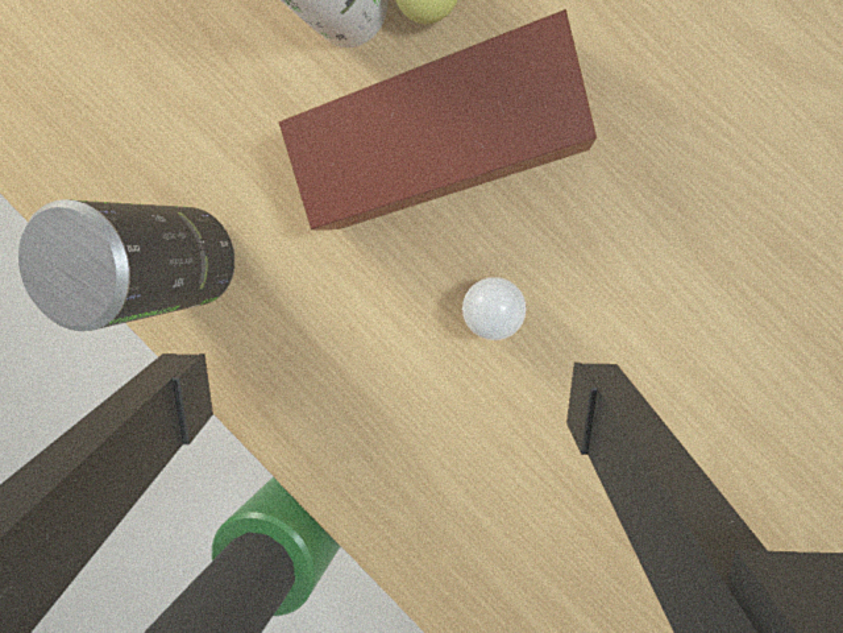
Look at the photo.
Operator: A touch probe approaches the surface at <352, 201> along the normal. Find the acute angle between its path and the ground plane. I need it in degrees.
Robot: 90
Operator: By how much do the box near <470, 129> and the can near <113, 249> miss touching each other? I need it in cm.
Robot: 8.2
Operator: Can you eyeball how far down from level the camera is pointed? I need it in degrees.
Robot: 74
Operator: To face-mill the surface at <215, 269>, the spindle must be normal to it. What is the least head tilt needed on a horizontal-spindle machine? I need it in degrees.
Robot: 0
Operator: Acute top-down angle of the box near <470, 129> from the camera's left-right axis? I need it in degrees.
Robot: 16
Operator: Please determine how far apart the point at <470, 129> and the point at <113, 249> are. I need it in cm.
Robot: 20.5
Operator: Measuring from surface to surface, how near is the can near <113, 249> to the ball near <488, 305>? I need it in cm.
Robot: 17.4
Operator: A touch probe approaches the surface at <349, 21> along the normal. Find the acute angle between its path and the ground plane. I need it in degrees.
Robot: 0
